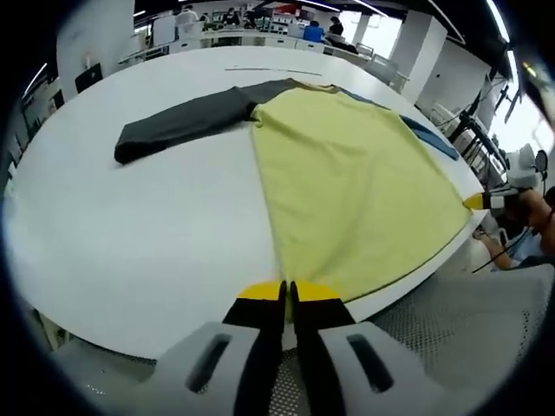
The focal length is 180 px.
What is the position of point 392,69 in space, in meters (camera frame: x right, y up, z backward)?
(1.610, 2.040, -1.834)

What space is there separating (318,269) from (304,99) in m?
0.30

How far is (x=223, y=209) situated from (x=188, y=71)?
50.6cm

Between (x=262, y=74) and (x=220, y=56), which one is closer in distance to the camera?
(x=262, y=74)

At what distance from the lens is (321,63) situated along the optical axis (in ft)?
1.99

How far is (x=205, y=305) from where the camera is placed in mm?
108

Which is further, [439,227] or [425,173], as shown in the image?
[425,173]

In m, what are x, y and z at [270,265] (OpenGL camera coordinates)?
(-0.012, -0.046, -0.134)

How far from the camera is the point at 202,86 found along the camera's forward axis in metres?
0.30

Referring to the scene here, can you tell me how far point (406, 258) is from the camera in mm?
154

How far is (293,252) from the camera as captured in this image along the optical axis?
142 millimetres

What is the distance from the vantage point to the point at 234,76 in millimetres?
352

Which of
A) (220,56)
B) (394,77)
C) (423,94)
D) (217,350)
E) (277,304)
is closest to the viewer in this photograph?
(217,350)

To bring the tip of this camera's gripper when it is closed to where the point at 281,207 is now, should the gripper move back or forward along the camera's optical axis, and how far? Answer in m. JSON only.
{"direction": "forward", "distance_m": 0.040}

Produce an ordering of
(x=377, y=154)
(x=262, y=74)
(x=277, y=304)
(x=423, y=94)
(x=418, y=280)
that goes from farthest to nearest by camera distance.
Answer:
(x=423, y=94) → (x=262, y=74) → (x=377, y=154) → (x=418, y=280) → (x=277, y=304)

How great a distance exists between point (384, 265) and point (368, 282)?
1.04 inches

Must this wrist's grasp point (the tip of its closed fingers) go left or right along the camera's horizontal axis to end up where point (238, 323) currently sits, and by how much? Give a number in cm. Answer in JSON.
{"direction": "left", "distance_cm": 1.8}

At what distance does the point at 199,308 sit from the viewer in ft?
0.34

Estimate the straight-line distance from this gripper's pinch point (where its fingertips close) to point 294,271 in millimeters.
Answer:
13

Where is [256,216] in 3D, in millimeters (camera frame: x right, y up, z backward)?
(-25, -10, -156)

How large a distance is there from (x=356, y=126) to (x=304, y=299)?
0.29 meters

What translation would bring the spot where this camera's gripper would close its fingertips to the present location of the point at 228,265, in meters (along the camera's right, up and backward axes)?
(-0.040, 0.005, -0.004)

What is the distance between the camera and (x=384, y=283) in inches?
5.37

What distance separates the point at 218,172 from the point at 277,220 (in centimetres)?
7.8

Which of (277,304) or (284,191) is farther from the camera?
(284,191)

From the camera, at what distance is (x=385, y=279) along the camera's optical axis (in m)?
0.14

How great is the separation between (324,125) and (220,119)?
152mm
